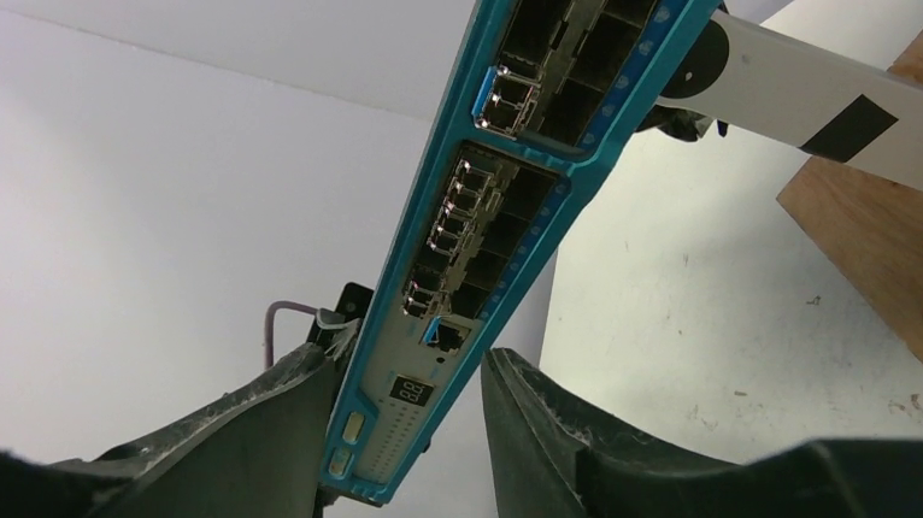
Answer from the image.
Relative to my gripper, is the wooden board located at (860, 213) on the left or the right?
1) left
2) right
2) right
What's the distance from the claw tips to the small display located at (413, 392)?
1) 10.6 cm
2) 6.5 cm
2) 6.5 cm
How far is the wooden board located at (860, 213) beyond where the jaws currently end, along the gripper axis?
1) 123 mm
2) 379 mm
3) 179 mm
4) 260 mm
3) 179 mm
